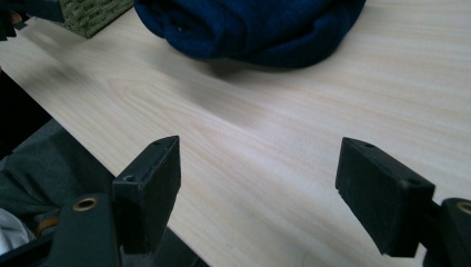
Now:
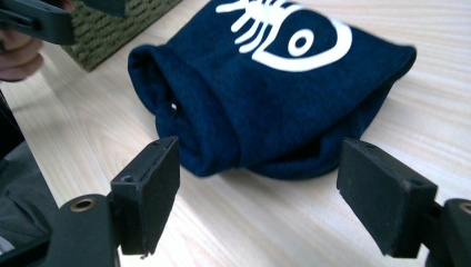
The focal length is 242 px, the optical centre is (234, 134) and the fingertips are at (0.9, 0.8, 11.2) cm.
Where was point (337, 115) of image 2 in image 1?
[326, 0]
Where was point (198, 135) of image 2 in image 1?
[208, 21]
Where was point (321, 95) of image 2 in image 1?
out of view
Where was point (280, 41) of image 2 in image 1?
out of view
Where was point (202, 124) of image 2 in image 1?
[211, 12]
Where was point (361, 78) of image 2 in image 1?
out of view
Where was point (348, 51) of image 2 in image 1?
out of view
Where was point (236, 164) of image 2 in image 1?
[243, 42]
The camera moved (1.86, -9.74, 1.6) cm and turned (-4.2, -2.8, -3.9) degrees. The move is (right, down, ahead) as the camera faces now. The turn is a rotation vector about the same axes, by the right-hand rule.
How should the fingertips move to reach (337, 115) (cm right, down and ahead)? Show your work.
Same point in image 1: (326, 0)
Lens distortion: small
Without the rotation = (326, 0) rotated by (4.2, 2.8, 3.9) degrees = (355, -20)
Disparity in y = -20 - 115 = -135 px
Pixels from centre = -20 - 134 = -154 px
Depth = (focal length * move down - pixels from centre * move ahead) / disparity = (242 * (-9.74) - (-154) * 1.6) / (-135) = (-2357.08 - (-246.4)) / (-135) = -2110.68 / (-135) = 15.6 cm
Right of the camera = (x - centre x) * depth / focal length = (337 - 234) * 15.6 / 242 = 6.6 cm
Down from the camera = (y - centre y) * depth / focal length = (115 - 134) * 15.6 / 242 = -1.2 cm
From the fingertips = (right, down, depth) - fingertips = (6.6, -1.2, 15.6) - (0.9, 0.8, 11.2) = (5.7, -2.0, 4.4) cm
Would the fingertips close on that exact spot? no
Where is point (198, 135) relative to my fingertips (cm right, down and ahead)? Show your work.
Same point in image 1: (208, 21)
Lens distortion: small
Without the rotation = (208, 21) rotated by (4.2, 2.8, 3.9) degrees = (228, -2)
Disparity in y = -2 - 135 = -137 px
Pixels from centre = -2 - 134 = -136 px
Depth = (focal length * move down - pixels from centre * move ahead) / disparity = (242 * (-9.74) - (-136) * 1.6) / (-137) = (-2357.08 - (-217.6)) / (-137) = -2139.48 / (-137) = 15.6 cm
Right of the camera = (x - centre x) * depth / focal length = (198 - 234) * 15.6 / 242 = -2.3 cm
Down from the camera = (y - centre y) * depth / focal length = (135 - 134) * 15.6 / 242 = 0.1 cm
From the fingertips = (right, down, depth) - fingertips = (-2.3, 0.1, 15.6) - (0.9, 0.8, 11.2) = (-3.2, -0.7, 4.4) cm
Would the fingertips close on that exact spot? no
